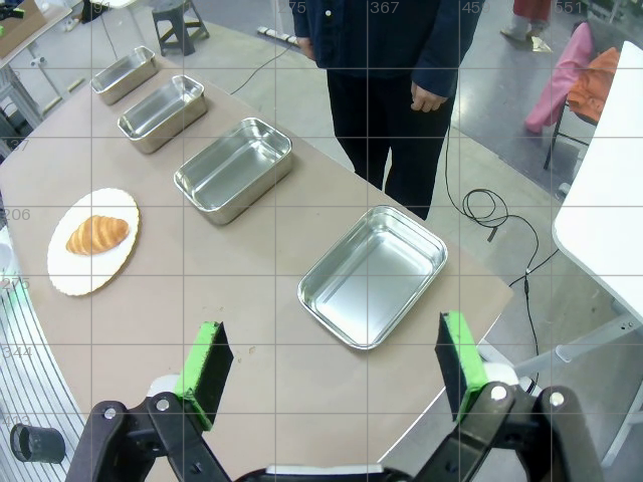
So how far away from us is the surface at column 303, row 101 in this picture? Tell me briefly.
Roughly 2014 millimetres from the viewpoint.
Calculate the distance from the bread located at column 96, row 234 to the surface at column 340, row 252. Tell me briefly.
They're about 420 millimetres apart.
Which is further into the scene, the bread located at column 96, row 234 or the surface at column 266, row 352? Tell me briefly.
The bread located at column 96, row 234 is the farther one.
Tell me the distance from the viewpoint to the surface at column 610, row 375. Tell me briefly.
The surface at column 610, row 375 sits about 1150 millimetres away.
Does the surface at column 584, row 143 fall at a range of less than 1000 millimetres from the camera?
no
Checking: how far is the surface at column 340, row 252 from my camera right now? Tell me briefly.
Depth: 515 millimetres.
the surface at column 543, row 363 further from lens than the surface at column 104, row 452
yes
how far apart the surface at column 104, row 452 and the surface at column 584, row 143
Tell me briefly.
Straight line: 2330 millimetres.
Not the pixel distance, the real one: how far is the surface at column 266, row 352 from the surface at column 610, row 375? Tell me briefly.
That's roughly 1551 millimetres.
